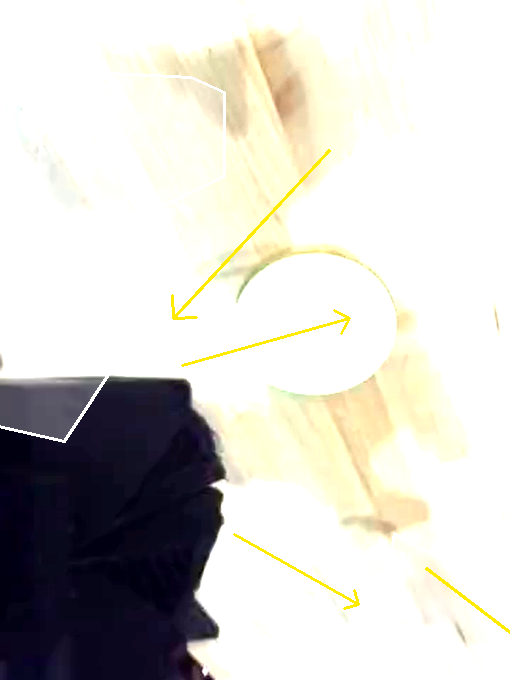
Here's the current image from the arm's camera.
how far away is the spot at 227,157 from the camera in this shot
Approx. 0.323 m

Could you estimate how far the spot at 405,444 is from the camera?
Approx. 0.429 m

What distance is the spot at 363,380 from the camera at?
Approx. 0.400 m

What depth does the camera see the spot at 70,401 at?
Approx. 0.125 m

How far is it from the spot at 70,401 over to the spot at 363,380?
Approx. 0.304 m

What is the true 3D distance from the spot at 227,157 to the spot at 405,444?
Approx. 0.267 m

